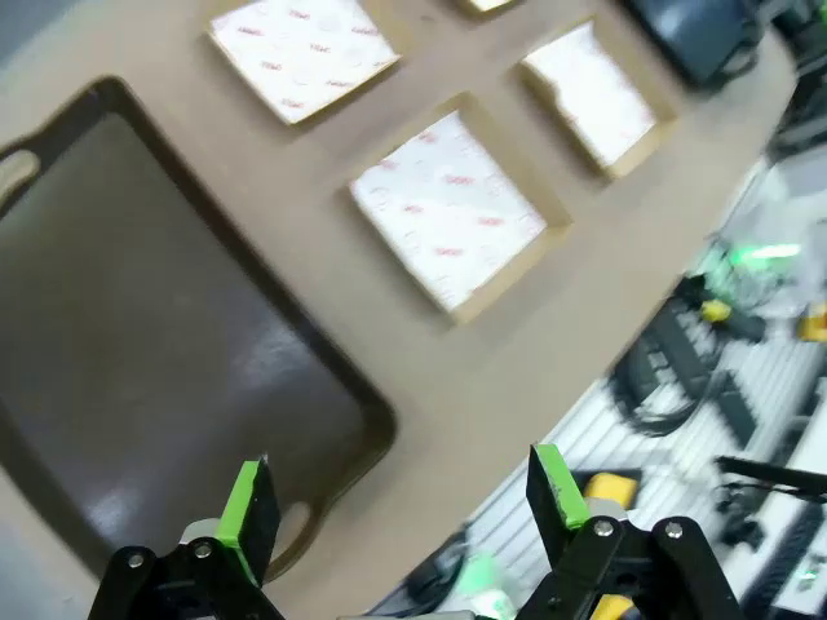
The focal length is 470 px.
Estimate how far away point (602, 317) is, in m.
0.410
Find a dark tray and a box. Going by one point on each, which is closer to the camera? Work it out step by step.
Dark tray: pixel (162, 364), depth ~ 31.9 cm
Box: pixel (460, 206), depth ~ 37.9 cm
Compare the depths: 31.9 < 37.9
Closer: dark tray
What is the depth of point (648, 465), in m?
0.592
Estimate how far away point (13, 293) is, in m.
0.288
